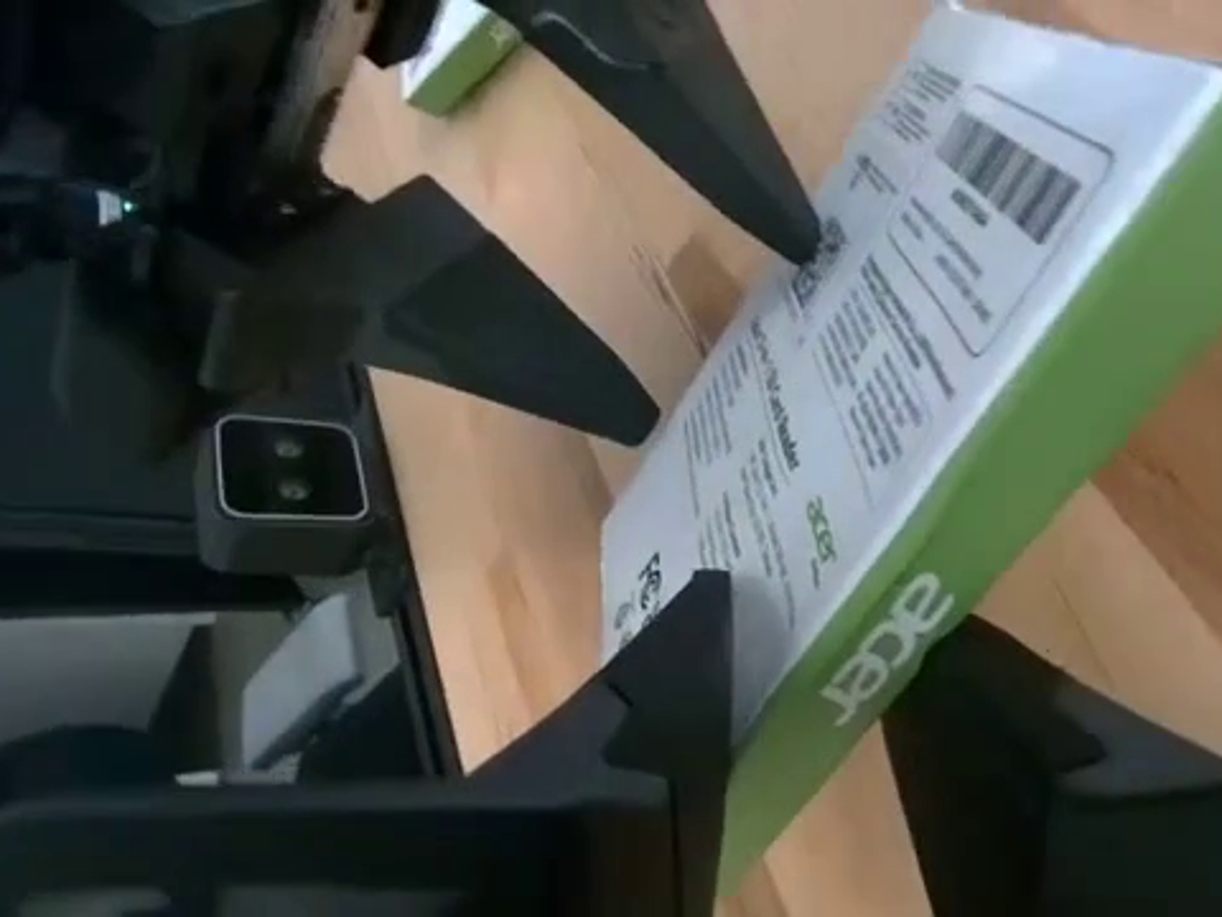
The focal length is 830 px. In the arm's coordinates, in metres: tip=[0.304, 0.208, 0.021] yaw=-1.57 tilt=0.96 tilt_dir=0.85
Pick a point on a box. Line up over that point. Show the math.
Box: at (1080, 189)
Spot straight below the gripper: (941, 612)
Gap right in the image ≈ 0.047 m
Gap up in the image ≈ 0.033 m
Image right, in the arm's axes = (cos(yaw), sin(yaw)) = (cos(-1.57), sin(-1.57)) = (0.001, -1.000)
Image up, in the arm's axes = (-sin(yaw), cos(yaw)) = (1.000, 0.001)
Move = gap right × image right + gap up × image up = 0.047 × (0.001, -1.000) + 0.033 × (1.000, 0.001) = (0.033, -0.047) m
Target = tip + move = (0.304, 0.208) + (0.033, -0.047) = (0.337, 0.161) m
Length of the move = √(0.033² + (-0.047)²) = 0.057 m
Lined up already (within 0.02 m)? 0.057 ≥ 0.02, so no
